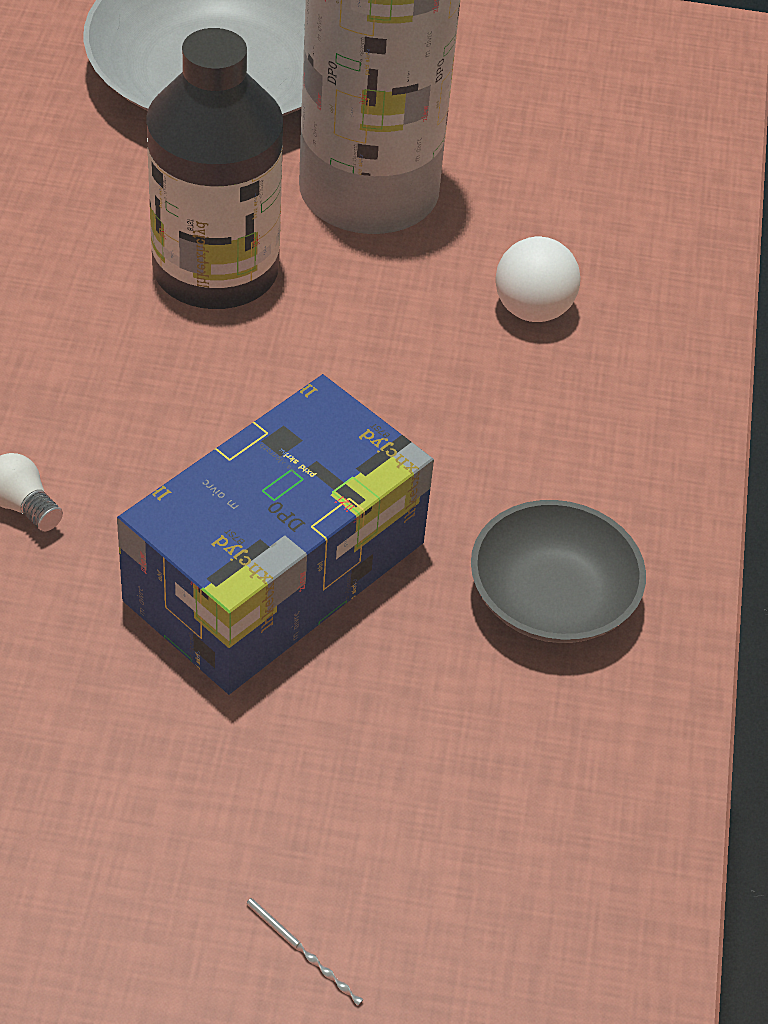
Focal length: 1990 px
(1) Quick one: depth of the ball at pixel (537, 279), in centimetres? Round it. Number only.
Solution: 98
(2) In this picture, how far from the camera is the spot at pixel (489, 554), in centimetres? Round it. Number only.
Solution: 90
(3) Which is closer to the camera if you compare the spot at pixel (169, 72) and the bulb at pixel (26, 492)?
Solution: bulb at pixel (26, 492)
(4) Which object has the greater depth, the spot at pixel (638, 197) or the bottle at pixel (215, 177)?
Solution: spot at pixel (638, 197)
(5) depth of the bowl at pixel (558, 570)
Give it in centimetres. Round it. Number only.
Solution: 91
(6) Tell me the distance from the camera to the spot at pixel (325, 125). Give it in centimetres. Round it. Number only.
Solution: 101
